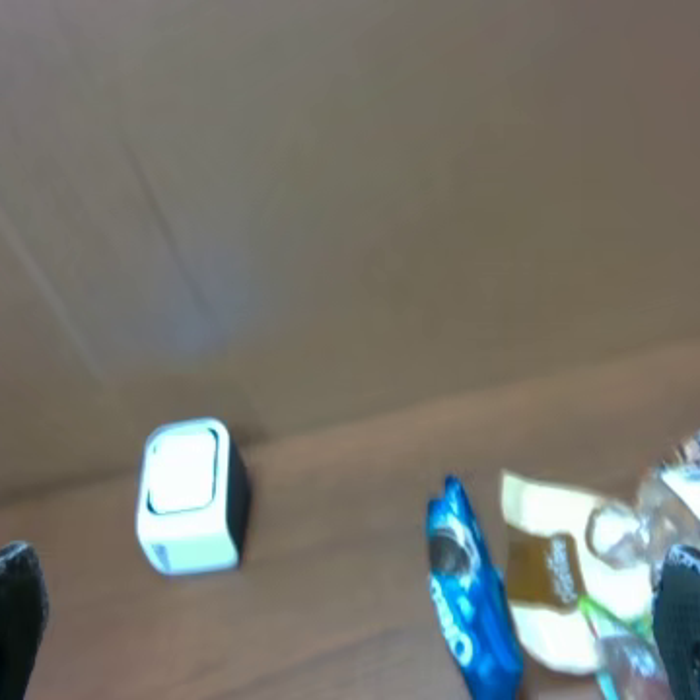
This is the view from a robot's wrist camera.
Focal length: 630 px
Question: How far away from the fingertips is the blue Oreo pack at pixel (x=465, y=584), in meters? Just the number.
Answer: 0.443

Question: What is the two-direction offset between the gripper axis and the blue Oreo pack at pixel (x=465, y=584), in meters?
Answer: right by 0.092; down by 0.307

